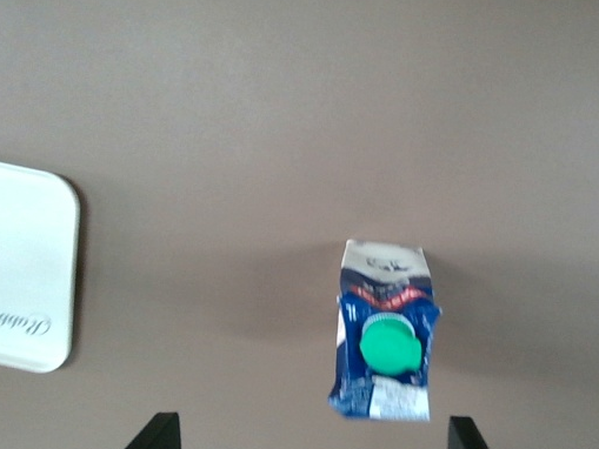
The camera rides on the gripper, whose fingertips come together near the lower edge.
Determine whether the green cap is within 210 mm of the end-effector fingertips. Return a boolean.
true

